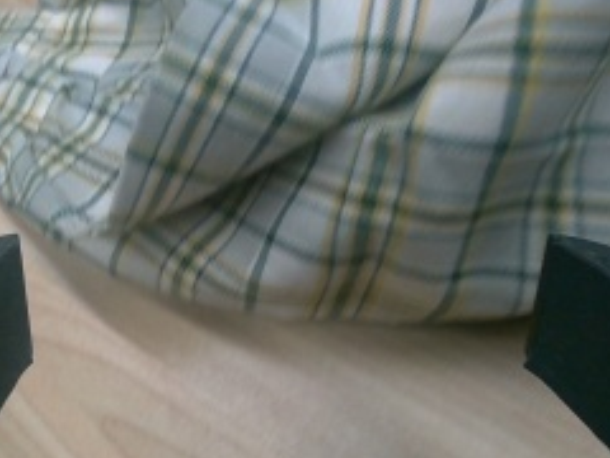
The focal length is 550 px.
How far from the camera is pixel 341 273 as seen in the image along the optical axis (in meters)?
0.126

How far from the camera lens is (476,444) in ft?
0.464

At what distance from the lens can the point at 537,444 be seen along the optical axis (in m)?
0.143

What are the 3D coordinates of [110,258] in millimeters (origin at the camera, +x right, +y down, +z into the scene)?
(-54, 8, 148)

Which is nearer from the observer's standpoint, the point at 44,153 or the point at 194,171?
the point at 194,171

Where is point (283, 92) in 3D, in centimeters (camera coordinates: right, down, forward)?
(-0.5, -2.9, 11.6)

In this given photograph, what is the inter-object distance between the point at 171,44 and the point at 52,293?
0.271 ft

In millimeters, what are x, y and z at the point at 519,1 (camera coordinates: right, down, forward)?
(37, -40, 102)

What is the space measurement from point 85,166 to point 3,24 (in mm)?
101

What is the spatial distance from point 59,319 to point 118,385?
27 mm

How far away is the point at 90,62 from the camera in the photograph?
0.666ft

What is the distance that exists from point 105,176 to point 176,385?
0.065 meters

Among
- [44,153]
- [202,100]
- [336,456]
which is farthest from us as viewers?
[44,153]

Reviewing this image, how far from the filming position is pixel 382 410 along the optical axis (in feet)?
0.472

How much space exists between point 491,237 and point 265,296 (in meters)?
0.052

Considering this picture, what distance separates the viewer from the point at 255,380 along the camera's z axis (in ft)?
0.475

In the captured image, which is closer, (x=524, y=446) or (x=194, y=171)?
(x=194, y=171)

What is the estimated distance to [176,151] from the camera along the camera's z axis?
4.71 inches

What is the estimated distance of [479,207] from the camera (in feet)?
0.377

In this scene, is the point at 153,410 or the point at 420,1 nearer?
the point at 420,1

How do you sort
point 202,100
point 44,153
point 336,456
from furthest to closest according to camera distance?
1. point 44,153
2. point 336,456
3. point 202,100

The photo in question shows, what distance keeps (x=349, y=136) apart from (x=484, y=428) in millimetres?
81

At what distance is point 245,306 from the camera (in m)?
0.139
